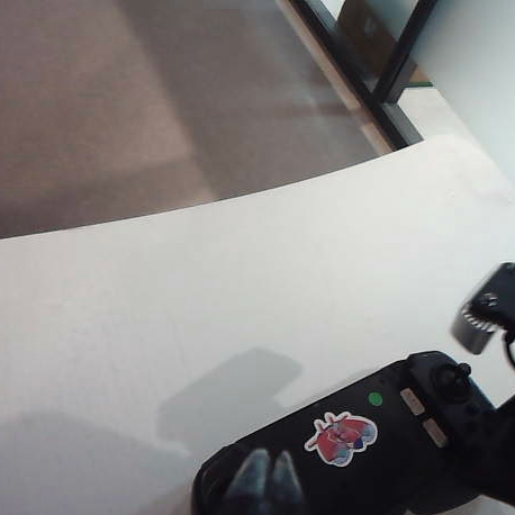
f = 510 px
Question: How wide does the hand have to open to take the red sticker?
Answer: I'd estimate 1.4 in.

